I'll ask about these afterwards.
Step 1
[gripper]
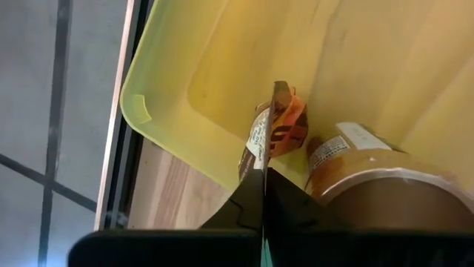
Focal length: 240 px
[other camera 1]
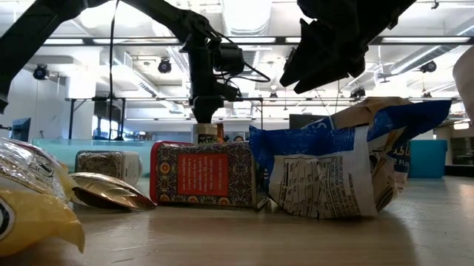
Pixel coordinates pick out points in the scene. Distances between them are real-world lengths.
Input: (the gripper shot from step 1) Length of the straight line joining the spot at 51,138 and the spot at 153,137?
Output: Approx. 157.1 centimetres.
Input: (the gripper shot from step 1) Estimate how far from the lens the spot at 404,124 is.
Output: Approx. 17.0 centimetres.
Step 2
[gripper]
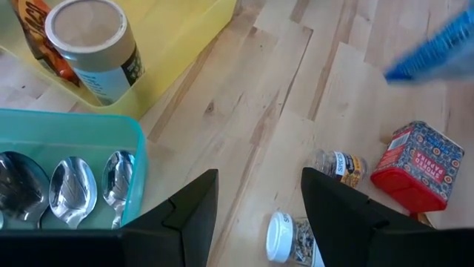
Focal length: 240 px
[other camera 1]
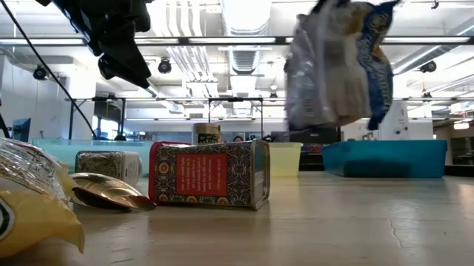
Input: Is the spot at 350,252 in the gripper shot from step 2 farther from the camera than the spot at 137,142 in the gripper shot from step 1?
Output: No.
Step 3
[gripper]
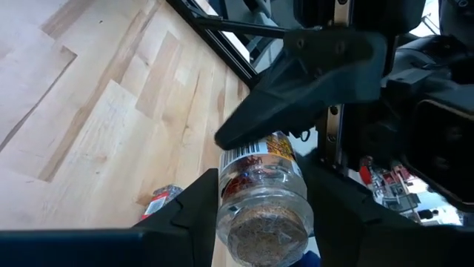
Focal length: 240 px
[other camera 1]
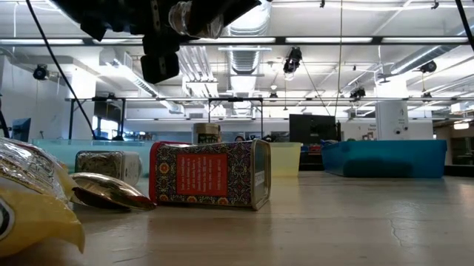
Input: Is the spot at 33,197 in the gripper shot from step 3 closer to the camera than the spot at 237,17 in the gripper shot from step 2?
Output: Yes.
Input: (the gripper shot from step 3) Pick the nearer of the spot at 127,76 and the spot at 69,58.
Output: The spot at 69,58.
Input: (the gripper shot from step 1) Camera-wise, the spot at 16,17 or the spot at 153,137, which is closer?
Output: The spot at 153,137.
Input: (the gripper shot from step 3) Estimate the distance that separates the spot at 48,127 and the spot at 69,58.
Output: Approx. 9.1 centimetres.
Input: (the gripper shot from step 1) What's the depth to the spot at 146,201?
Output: Approx. 24.6 centimetres.
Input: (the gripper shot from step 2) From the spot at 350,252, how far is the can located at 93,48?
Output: Approx. 20.4 centimetres.
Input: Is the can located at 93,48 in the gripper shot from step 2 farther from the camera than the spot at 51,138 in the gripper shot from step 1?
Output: No.
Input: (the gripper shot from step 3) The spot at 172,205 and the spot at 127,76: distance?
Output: Approx. 31.2 centimetres.
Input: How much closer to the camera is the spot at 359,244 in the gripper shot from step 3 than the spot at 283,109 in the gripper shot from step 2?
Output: 24.8 centimetres.
